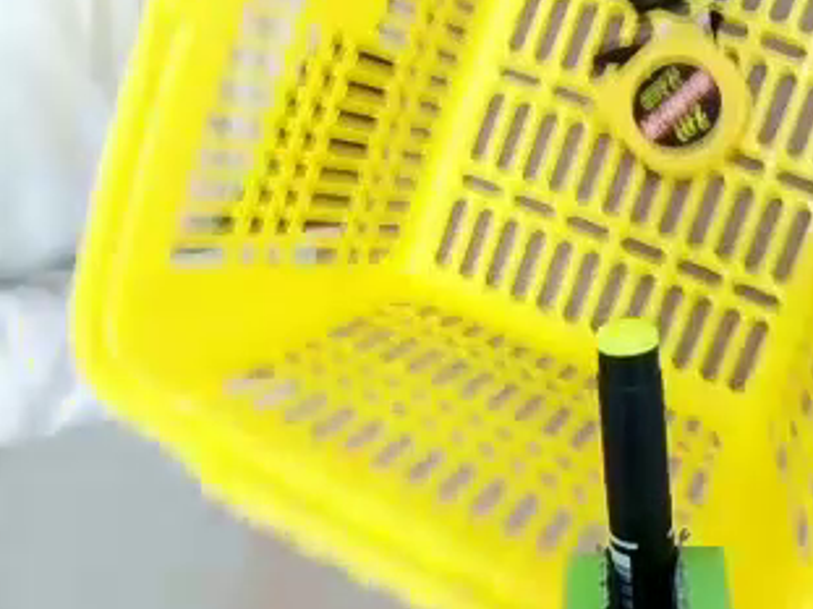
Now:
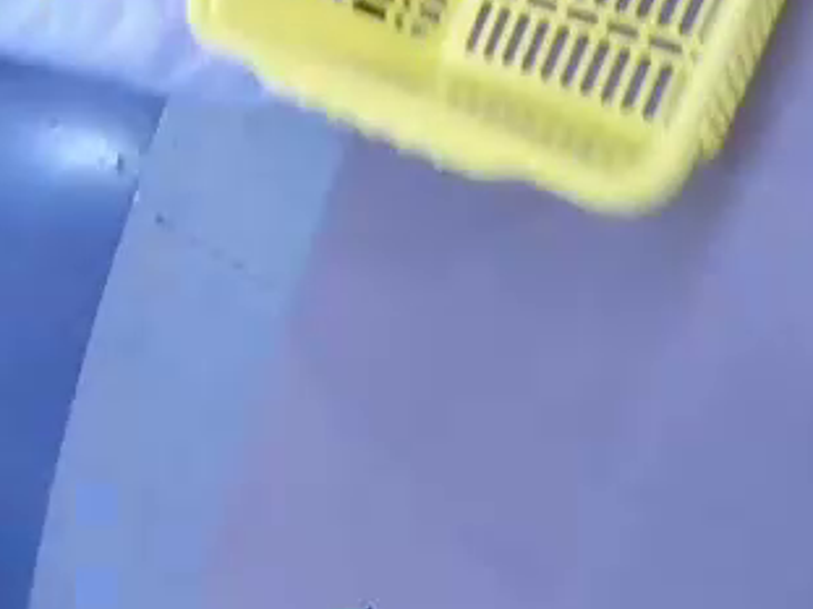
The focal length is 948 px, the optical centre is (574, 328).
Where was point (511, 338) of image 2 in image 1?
hidden
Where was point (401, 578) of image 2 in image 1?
out of view
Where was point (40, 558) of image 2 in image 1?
out of view
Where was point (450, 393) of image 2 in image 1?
out of view
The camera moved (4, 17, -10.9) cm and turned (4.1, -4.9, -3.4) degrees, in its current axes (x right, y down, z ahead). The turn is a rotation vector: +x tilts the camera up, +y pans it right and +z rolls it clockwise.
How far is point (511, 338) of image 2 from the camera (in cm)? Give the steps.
In image 1: hidden, so can't triangulate
Depth by eye: about 56.9 cm
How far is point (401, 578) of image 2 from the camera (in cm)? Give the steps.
In image 1: out of view, so can't triangulate
Depth by eye: about 60.4 cm
